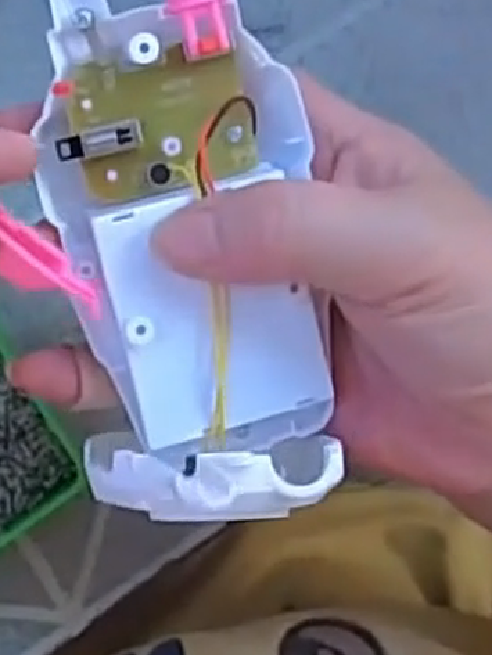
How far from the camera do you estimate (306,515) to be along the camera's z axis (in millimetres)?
405

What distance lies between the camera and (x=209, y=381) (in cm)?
24.8

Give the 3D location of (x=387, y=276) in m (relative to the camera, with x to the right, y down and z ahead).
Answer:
(0.031, -0.012, 0.227)

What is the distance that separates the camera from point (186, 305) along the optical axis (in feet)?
0.79

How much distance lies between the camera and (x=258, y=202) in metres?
0.22

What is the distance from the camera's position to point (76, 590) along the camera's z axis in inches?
13.70

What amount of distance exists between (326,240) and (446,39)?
0.17 meters

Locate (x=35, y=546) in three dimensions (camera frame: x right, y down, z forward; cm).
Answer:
(-6.9, 7.0, 34.7)

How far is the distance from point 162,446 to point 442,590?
7.22 inches

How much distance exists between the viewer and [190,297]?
24.1 centimetres

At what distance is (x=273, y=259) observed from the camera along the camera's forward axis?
225mm

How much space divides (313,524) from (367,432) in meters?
0.15

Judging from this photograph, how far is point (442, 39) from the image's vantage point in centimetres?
35.9

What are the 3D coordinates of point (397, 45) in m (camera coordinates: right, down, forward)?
(0.053, -0.099, 0.358)

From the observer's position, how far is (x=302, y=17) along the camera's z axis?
13.93 inches
